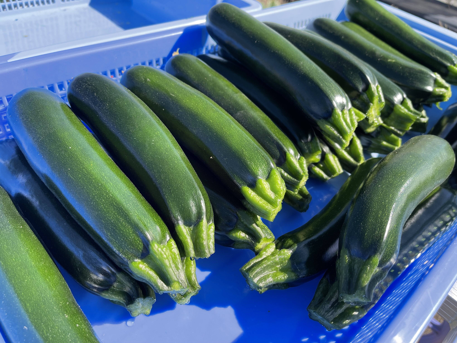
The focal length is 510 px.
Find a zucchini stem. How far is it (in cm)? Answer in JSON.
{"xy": [269, 269], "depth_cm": 40.9}
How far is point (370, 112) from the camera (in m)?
0.515
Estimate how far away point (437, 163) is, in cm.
45.3
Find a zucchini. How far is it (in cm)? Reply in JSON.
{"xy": [94, 190], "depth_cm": 37.2}
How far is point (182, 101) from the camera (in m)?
0.451
